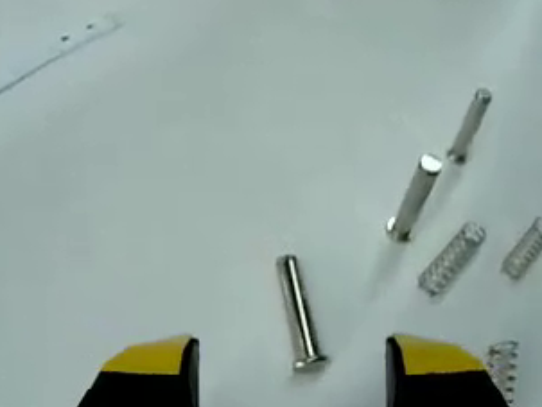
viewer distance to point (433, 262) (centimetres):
19
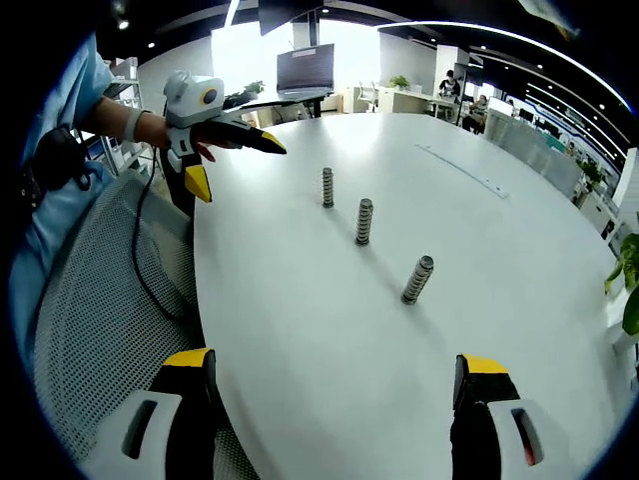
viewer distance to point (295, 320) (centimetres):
19
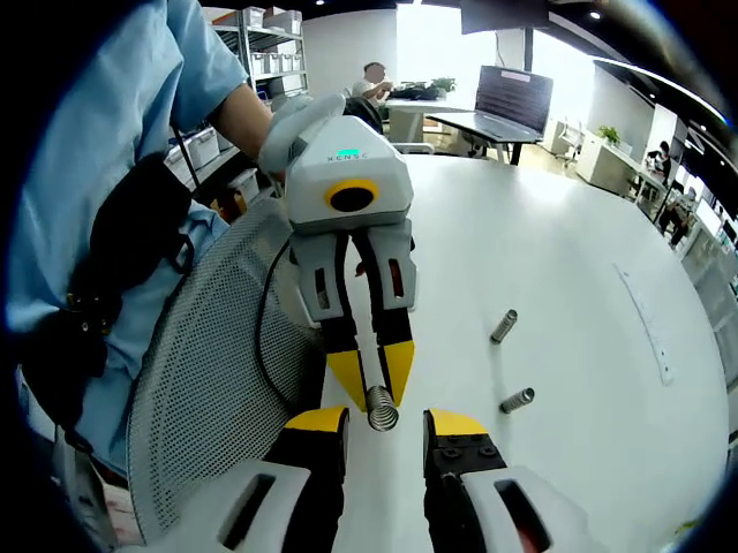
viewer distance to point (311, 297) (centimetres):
15
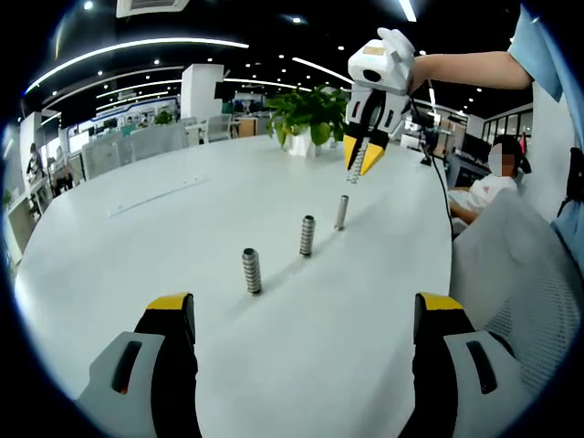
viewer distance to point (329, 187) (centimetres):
48
